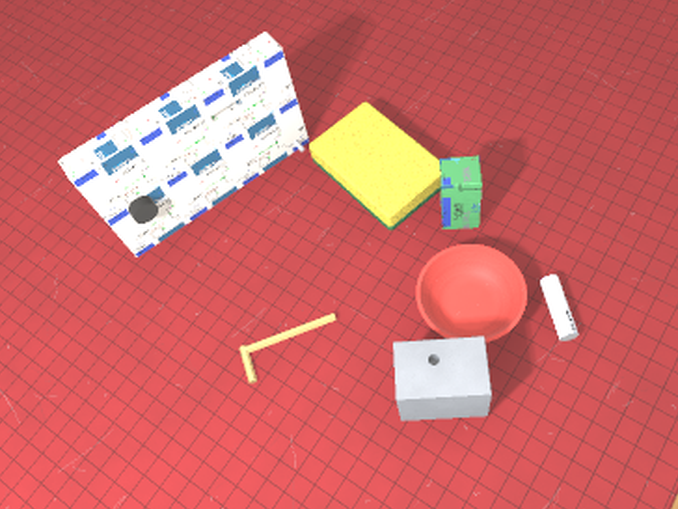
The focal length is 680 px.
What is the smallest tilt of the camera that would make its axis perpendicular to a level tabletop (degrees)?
29
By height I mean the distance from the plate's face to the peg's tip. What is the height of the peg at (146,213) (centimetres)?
1.0
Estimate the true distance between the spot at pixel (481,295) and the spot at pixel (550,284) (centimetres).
5.3
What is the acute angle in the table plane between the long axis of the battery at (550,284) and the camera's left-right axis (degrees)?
81
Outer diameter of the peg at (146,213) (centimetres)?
2.1
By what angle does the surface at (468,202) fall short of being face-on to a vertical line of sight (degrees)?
90
